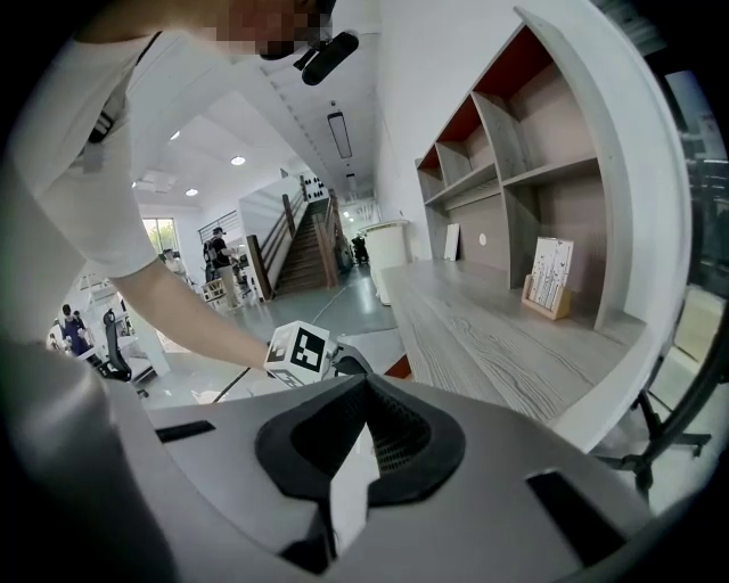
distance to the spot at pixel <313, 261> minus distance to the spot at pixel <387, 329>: 2380 millimetres
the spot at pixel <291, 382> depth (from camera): 225 millimetres
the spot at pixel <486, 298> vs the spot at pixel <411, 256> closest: The spot at pixel <486, 298>
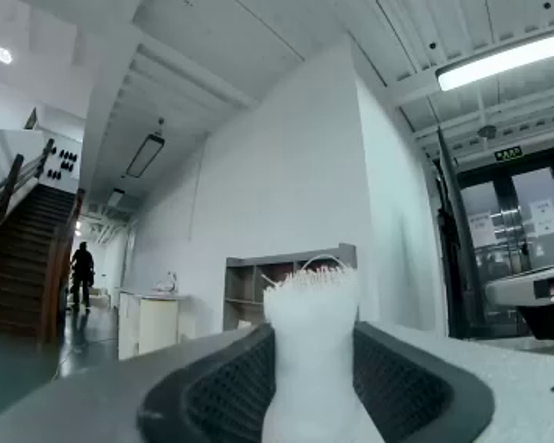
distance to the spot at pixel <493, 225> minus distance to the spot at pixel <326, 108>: 1108 millimetres
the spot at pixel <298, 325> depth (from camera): 96 millimetres
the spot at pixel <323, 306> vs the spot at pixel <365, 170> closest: The spot at pixel <323, 306>
